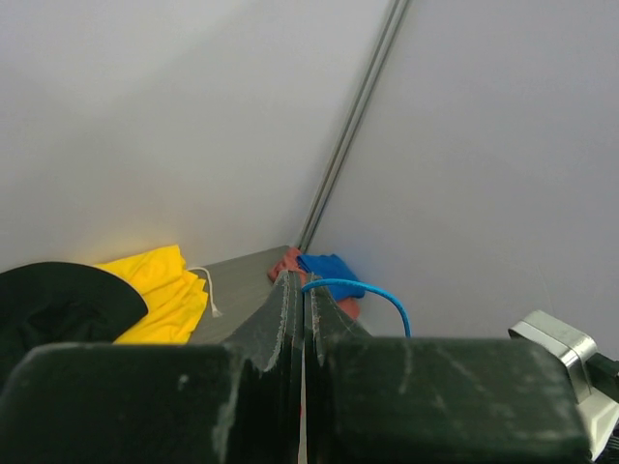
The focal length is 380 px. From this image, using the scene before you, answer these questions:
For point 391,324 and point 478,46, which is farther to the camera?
point 391,324

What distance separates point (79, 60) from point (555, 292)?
828 mm

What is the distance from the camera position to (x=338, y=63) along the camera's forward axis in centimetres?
79.4

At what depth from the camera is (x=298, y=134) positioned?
0.855m

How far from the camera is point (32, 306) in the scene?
0.597 meters

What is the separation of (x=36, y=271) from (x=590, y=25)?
3.140ft

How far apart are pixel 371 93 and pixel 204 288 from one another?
597 millimetres

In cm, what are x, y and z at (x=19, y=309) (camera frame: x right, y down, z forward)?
(-45.8, 11.9, 59.1)

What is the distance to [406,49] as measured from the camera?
0.795m

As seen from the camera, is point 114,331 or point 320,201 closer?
point 114,331

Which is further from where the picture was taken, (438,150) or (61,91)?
(438,150)

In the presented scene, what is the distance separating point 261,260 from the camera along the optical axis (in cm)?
102.4

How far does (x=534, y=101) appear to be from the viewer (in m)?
0.637

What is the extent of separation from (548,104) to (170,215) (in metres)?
0.718

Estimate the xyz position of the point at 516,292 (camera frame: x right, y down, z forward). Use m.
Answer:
(0.387, 0.110, 0.707)

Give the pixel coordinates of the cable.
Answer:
(365, 286)

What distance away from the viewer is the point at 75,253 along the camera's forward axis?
68.8 centimetres

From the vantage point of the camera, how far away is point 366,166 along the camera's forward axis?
0.925 metres
